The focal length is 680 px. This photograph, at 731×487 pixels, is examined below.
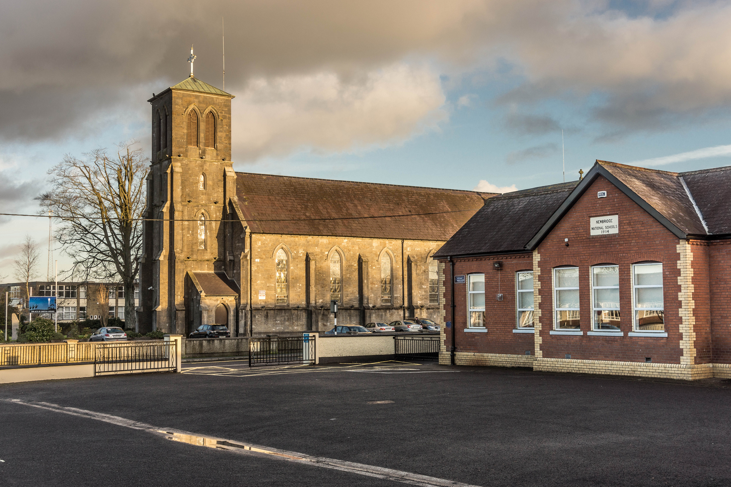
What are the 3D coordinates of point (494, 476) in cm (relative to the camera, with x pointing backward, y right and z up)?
(-843, 158, -287)

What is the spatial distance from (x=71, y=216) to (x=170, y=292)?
8996mm

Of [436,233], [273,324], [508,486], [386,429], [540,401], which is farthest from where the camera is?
[436,233]

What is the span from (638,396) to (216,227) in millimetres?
42125

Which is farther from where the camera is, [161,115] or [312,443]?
[161,115]

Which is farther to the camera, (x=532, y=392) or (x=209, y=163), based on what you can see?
(x=209, y=163)

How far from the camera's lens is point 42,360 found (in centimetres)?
2356

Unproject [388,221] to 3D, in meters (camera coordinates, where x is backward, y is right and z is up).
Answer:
(-59.38, 2.03, 1.95)

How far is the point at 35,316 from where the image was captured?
62.4 m

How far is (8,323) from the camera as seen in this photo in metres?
68.1

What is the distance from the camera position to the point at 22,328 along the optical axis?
177 feet

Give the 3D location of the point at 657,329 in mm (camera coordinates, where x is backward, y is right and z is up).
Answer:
(-19500, 8322, -2450)

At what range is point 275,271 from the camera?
52.2 m

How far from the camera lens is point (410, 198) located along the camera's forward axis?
63188 mm

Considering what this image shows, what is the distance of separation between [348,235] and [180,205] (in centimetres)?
1339

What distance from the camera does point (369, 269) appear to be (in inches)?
2206

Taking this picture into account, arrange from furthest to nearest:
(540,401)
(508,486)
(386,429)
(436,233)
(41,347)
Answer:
(436,233)
(41,347)
(540,401)
(386,429)
(508,486)

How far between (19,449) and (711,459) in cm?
1014

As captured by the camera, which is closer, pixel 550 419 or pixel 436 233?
pixel 550 419

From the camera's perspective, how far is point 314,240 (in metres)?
54.2

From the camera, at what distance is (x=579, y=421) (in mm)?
12297

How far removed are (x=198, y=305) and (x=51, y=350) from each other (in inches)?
1011

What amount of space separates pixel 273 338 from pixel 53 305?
70.4ft
